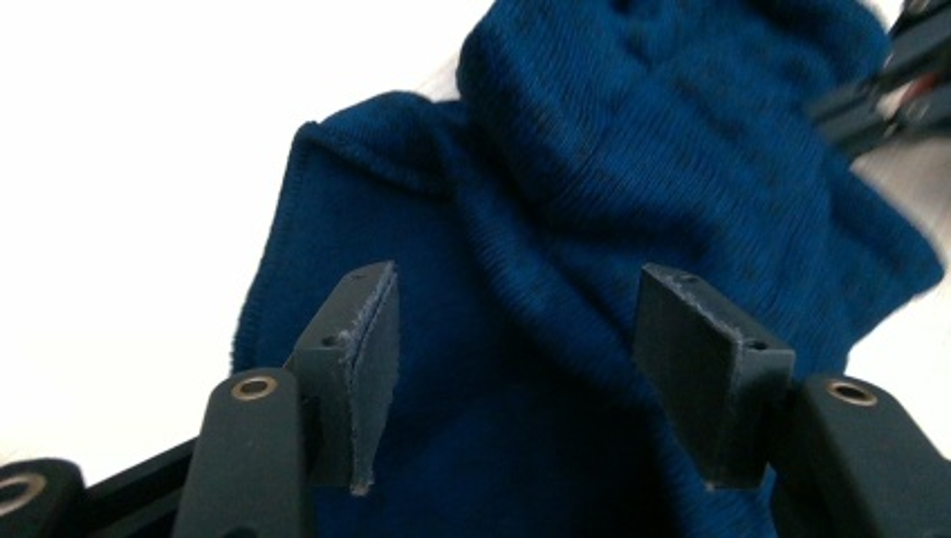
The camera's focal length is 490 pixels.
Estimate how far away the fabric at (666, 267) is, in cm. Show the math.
Actual size ≈ 25.8 cm
Edges: (261, 267), (938, 267)
Apparent size = 938 - 261 = 677 px
Depth = focal length · actual size / apparent size = 490 · 25.8 / 677 = 18.7 cm
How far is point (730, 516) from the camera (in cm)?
14.7
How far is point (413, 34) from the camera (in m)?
0.241
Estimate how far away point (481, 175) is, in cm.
19.5
